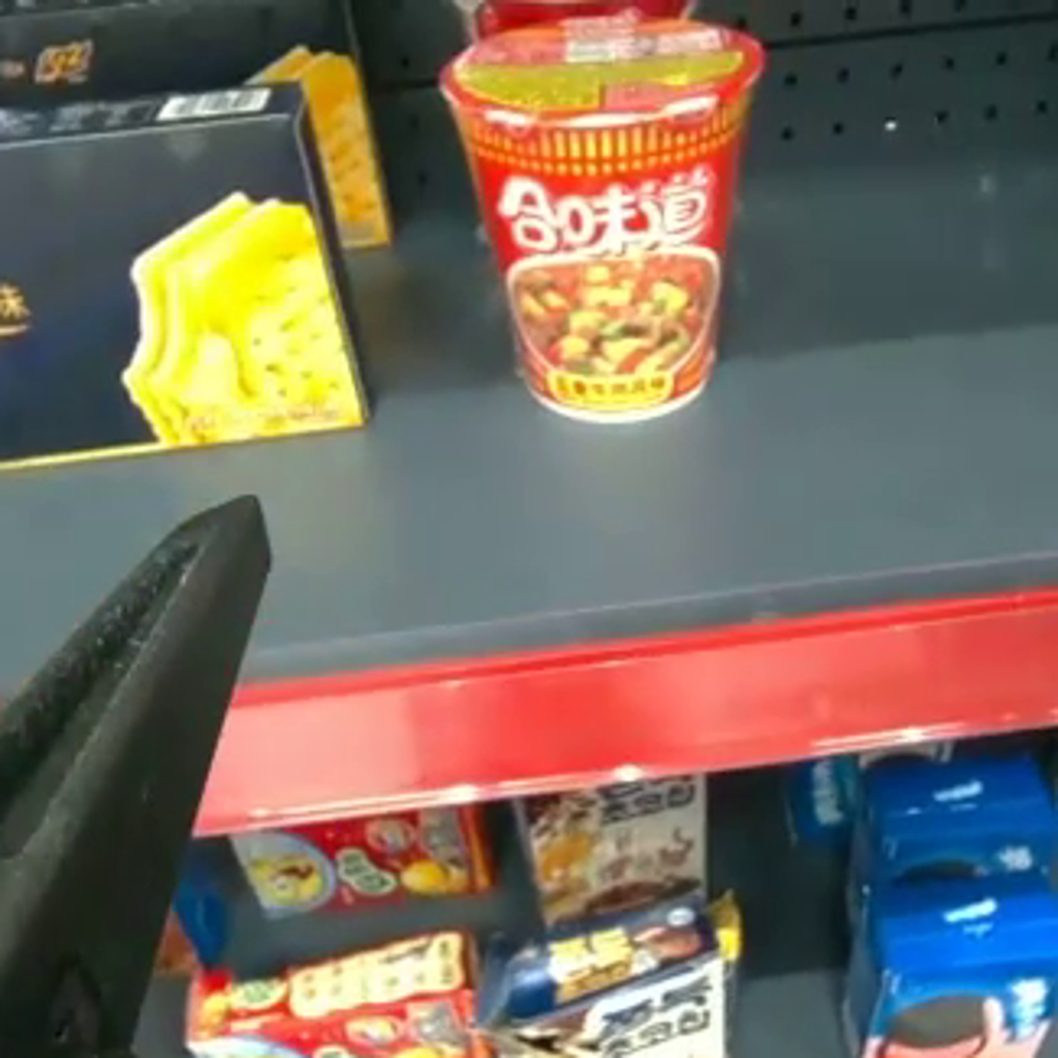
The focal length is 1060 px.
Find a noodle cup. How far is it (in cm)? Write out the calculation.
Pixel: (603, 213)
Edge pixels: (477, 192), (727, 234)
Size in pixels = √((727 - 477)² + (234 - 192)²) = 254 px
Real size ≈ 7.6 cm
Distance from the camera = focal length × real size / size in pixels = 1060 × 7.6 / 254 = 31.7 cm
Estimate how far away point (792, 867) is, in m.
0.71
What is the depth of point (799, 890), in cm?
69.5
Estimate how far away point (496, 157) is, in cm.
29.4
